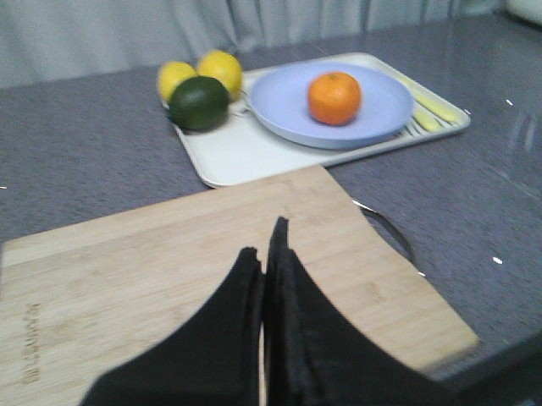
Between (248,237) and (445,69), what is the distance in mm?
529

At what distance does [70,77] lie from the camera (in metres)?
0.693

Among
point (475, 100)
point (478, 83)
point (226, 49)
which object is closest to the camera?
point (475, 100)

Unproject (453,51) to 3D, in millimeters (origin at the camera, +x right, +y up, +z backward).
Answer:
(342, 251, -788)

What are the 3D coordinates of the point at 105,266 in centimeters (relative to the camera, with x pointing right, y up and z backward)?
(-14.2, -7.0, -35.7)

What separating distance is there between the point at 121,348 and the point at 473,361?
255 mm

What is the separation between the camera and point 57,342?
0.986ft

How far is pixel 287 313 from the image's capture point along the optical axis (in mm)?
87

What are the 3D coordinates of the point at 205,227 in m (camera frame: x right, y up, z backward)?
(-0.063, -0.042, -0.395)

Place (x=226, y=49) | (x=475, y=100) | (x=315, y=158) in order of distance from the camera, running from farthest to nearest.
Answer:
1. (x=226, y=49)
2. (x=475, y=100)
3. (x=315, y=158)

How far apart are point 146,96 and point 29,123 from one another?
0.540 ft

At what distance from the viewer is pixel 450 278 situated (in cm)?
36.7

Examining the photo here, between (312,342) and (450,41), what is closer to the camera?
(312,342)

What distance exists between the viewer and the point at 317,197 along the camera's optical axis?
43.1 centimetres

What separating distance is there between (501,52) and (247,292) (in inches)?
33.74

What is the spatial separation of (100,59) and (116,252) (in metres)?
0.448

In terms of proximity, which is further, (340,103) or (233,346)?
(340,103)

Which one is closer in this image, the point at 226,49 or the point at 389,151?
the point at 389,151

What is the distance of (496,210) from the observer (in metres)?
0.438

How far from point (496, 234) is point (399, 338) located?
17.5cm

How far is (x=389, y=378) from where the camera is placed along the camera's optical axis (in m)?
0.062

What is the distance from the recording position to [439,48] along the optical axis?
0.800 metres

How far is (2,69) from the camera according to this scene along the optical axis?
0.646 m
